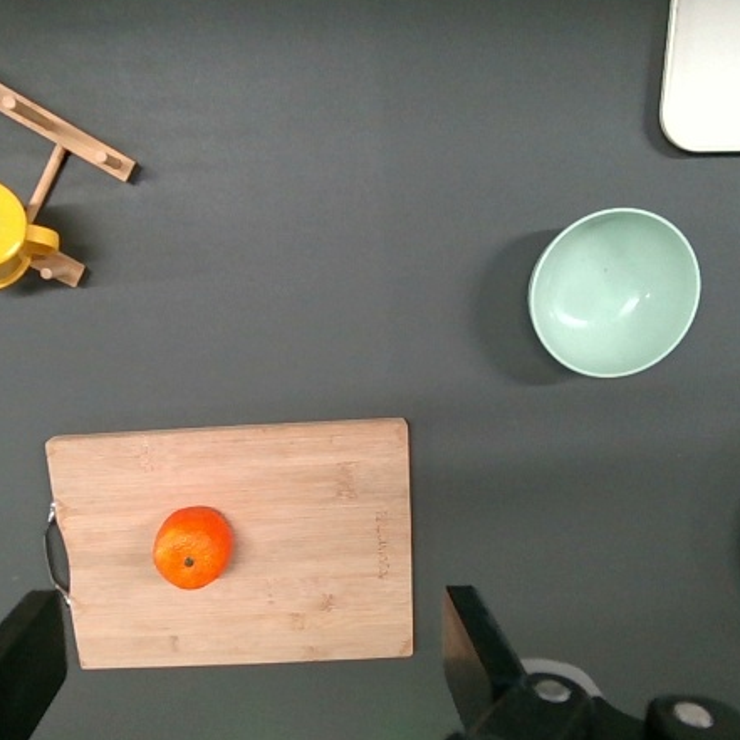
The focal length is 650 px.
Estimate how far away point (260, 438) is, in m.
0.592
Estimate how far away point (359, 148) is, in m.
0.549
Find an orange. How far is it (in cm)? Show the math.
Location: (193, 544)
Edge pixels: (192, 507), (192, 588)
Size in the image = 588 − 507 = 81 px
Real size ≈ 7.0 cm
Distance from the camera = focal length × real size / size in the image = 650 × 7.0 / 81 = 56.2 cm
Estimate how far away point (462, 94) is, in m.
0.538
